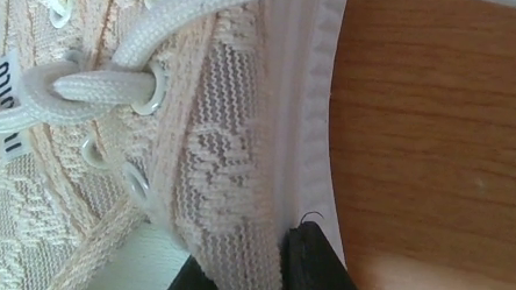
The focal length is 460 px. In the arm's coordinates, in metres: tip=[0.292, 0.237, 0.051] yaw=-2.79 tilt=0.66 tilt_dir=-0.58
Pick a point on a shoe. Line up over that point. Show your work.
Shoe: pixel (152, 131)
Spot straight below the gripper: (320, 211)
Offset right in the image ≈ -0.010 m
Offset up in the image ≈ 0.024 m
Image right, in the arm's axes = (cos(yaw), sin(yaw)) = (cos(-2.79), sin(-2.79)) = (-0.939, -0.344)
Image up, in the arm's axes = (-sin(yaw), cos(yaw)) = (0.344, -0.939)
Move = offset right * image right + offset up * image up = -0.010 * (-0.939, -0.344) + 0.024 * (0.344, -0.939) = (0.018, -0.019) m
Goal = tip + move = (0.292, 0.237) + (0.018, -0.019) = (0.310, 0.218) m
Distance to move = sqrt(0.018^2 + (-0.019)^2) = 0.026 m
Lined up already (within 0.02 m)? 0.026 >= 0.02, so no
